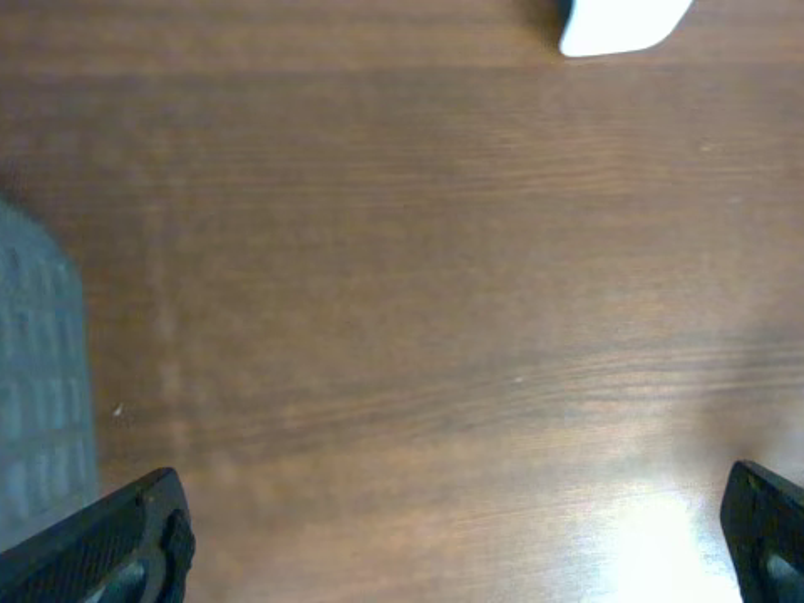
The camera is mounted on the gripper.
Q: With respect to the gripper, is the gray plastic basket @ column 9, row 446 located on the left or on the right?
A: Left
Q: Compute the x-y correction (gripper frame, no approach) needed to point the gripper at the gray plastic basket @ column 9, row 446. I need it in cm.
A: 20.8 centimetres to the left, then 9.8 centimetres down
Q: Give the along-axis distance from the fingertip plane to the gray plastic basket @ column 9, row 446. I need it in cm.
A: 12.3 centimetres
